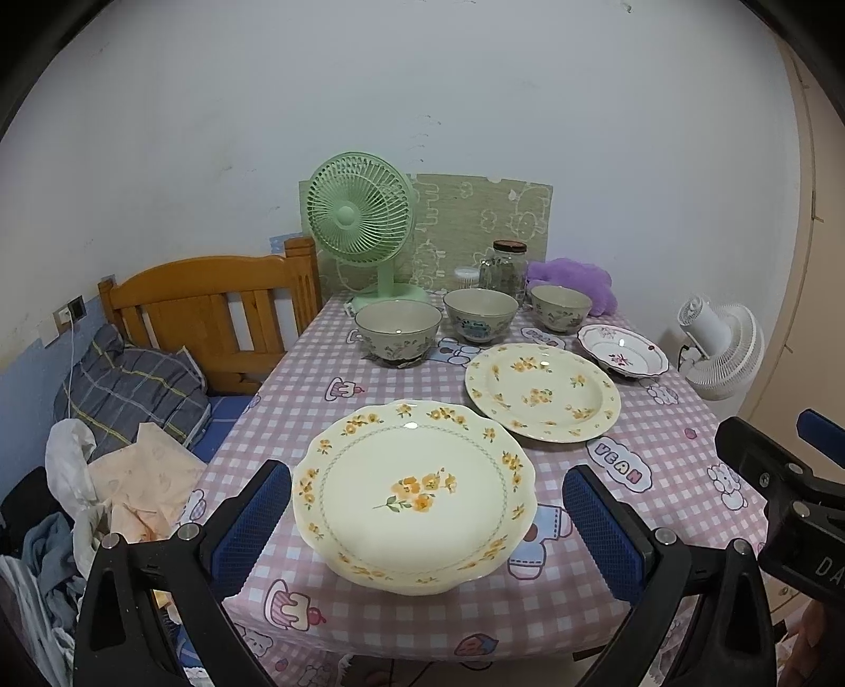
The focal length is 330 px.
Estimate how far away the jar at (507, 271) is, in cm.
68.8
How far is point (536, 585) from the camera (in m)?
0.21
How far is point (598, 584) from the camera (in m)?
0.20
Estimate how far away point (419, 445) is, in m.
0.33
